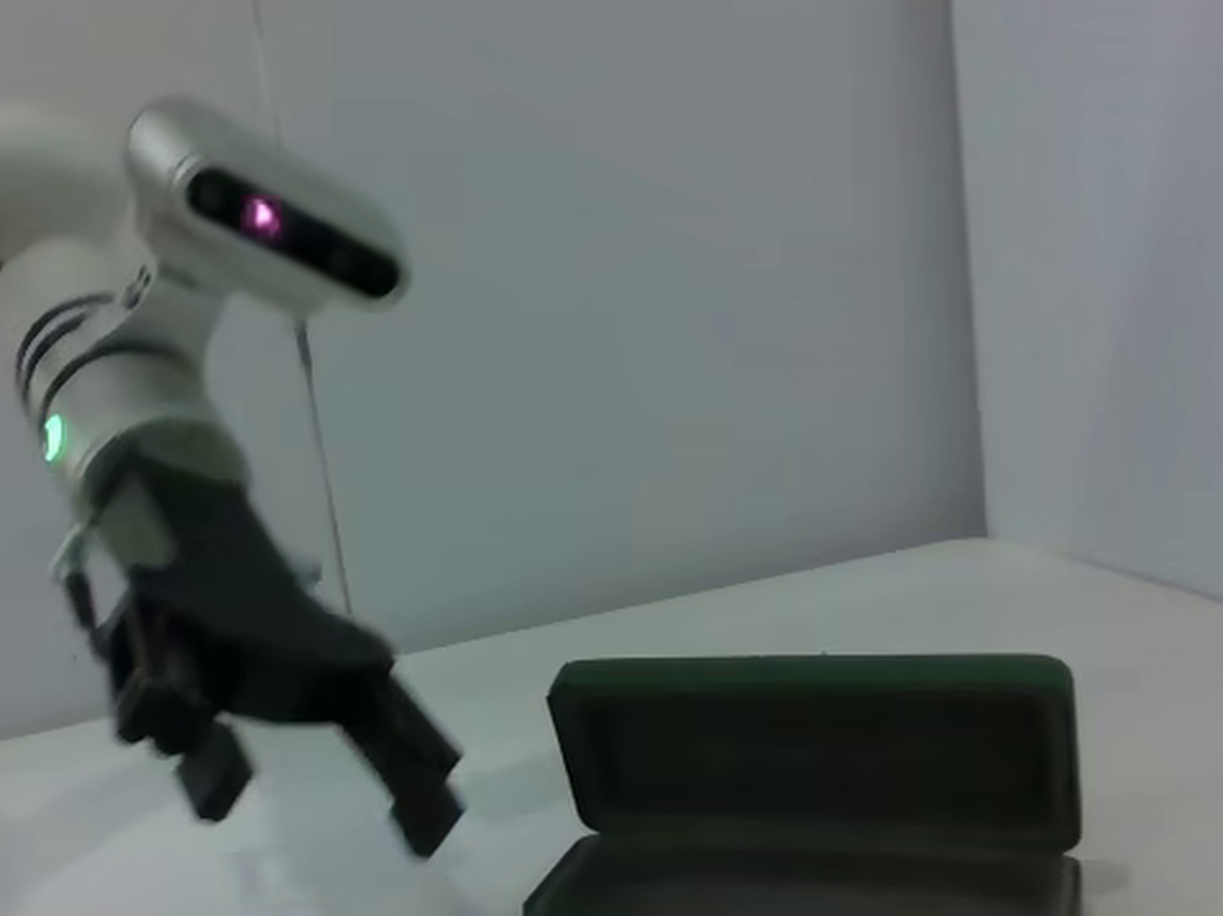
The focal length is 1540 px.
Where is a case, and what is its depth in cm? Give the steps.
Pixel: (809, 820)
Edges: (594, 829), (1078, 829)
Apparent span = 1078 - 594 = 484 px
Physical span ~ 16.1 cm
Depth = focal length * physical span / apparent span = 1540 * 16.1 / 484 = 51.2 cm
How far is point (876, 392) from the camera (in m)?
0.927
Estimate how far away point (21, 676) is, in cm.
85.3
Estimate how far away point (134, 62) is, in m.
0.777
